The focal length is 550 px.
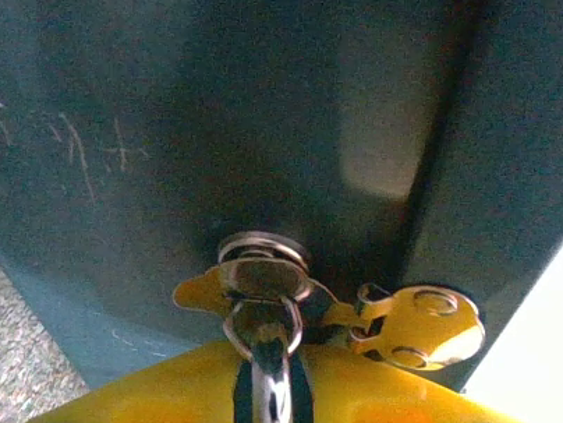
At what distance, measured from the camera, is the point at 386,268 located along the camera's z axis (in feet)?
0.233

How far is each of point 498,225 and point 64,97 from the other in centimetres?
4.7

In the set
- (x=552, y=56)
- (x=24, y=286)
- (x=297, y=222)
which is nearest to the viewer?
(x=552, y=56)

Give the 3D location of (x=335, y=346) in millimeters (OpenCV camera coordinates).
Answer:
(8, 21, 86)

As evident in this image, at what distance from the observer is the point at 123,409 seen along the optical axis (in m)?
0.069

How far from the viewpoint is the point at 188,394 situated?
0.240 ft

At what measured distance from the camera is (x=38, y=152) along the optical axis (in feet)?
0.203

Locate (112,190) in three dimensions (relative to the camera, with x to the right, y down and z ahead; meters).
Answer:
(-0.021, -0.003, 0.066)

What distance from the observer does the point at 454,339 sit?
7.4 centimetres

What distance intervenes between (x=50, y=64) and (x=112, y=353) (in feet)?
0.247

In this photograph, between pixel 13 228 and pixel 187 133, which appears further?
pixel 13 228

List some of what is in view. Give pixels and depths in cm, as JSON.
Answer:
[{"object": "key", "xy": [262, 327], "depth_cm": 7.3}]

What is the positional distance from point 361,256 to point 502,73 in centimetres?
3.1

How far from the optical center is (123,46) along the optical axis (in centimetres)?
4.8

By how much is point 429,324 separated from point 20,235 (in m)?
0.059

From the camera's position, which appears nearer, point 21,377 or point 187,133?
point 187,133

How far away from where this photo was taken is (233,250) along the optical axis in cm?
6.9

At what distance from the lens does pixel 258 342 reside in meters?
0.072
